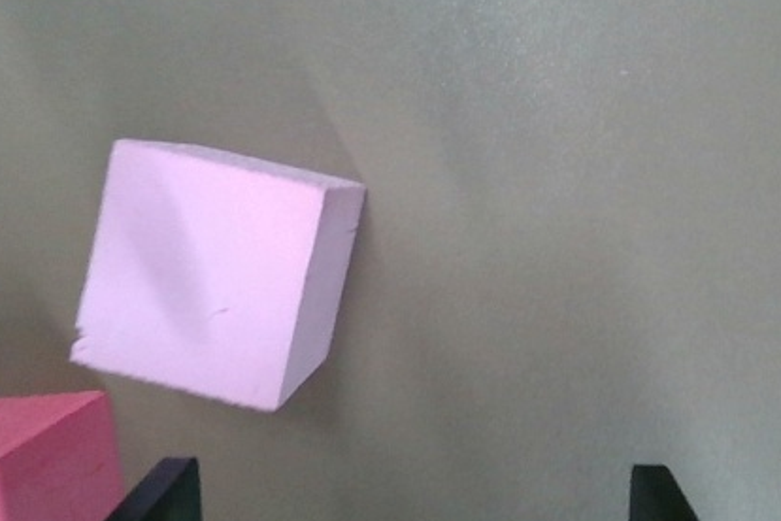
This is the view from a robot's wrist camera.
If we only count the gripper's forward direction, how far is the pink block at column 223, row 250 from the fingertips?
In the gripper's forward direction, the gap from the tips to the pink block at column 223, row 250 measures 36 millimeters.
What lateral correction lines the TCP up with the pink block at column 223, row 250?
The side offset from the fingertips to the pink block at column 223, row 250 works out to 54 millimeters left.
Going by the picture from the wrist, should the gripper shift up or shift down to point at the pink block at column 223, row 250?
As shown by the wrist cam, the gripper reaches the pink block at column 223, row 250 in aim by moving up.
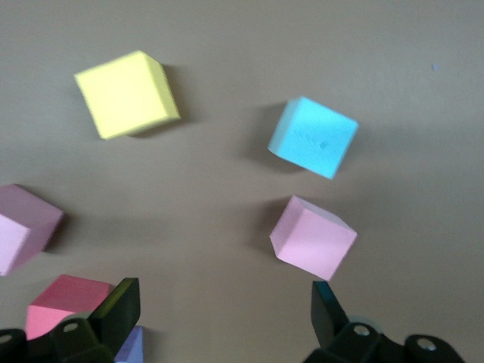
If we only count the gripper's forward direction, how far is the blue block at column 131, row 347 from the fingertips?
In the gripper's forward direction, the gap from the tips to the blue block at column 131, row 347 measures 168 millimeters.
What lateral correction lines the TCP up with the pink block at column 311, row 238?
The side offset from the fingertips to the pink block at column 311, row 238 works out to 79 millimeters right.
Going by the picture from the wrist, should the gripper shift up or shift down to point at the blue block at column 131, row 347?
As shown by the wrist cam, the gripper reaches the blue block at column 131, row 347 in aim by moving down.
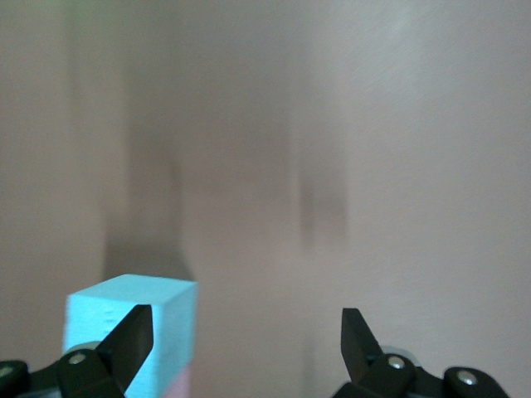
If we only count the gripper's forward direction, how far is the blue block at column 96, row 308 from the fingertips?
In the gripper's forward direction, the gap from the tips to the blue block at column 96, row 308 measures 21 millimeters.
What lateral correction lines the TCP up with the blue block at column 96, row 308?
The side offset from the fingertips to the blue block at column 96, row 308 works out to 89 millimeters left.
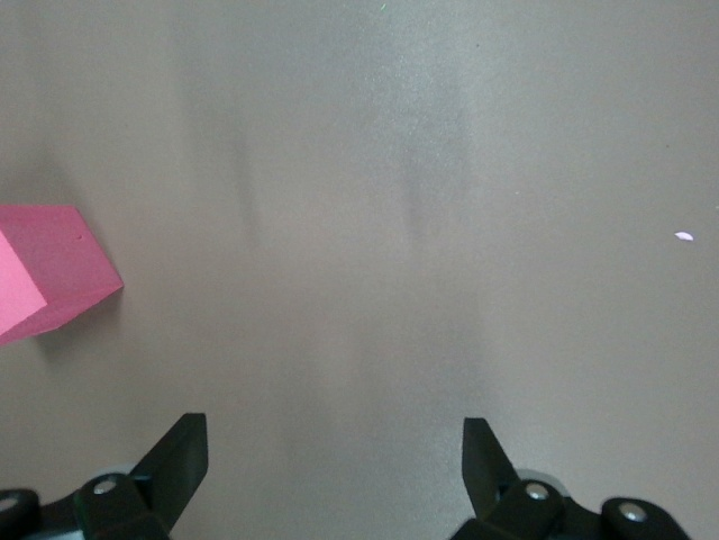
If we only count the gripper's forward direction, how far is the pink block at column 56, row 270 from the fingertips?
In the gripper's forward direction, the gap from the tips to the pink block at column 56, row 270 measures 78 millimeters.
What lateral correction lines the TCP up with the pink block at column 56, row 270?
The side offset from the fingertips to the pink block at column 56, row 270 works out to 158 millimeters left.
